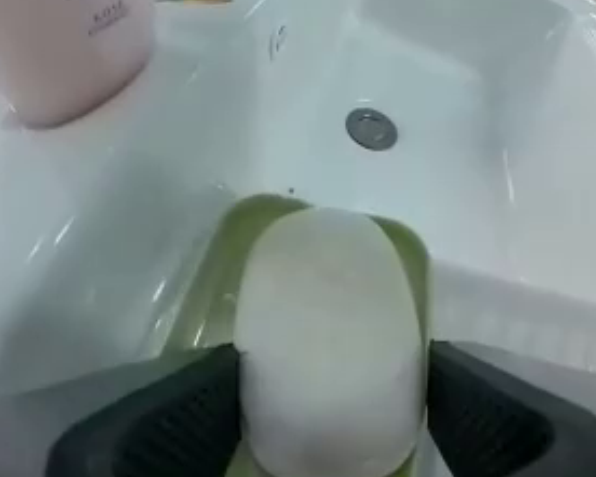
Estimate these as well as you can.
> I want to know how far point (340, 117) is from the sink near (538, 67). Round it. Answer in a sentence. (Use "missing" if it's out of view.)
That's roughly 0.27 m.
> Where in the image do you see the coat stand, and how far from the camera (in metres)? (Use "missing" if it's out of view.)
missing
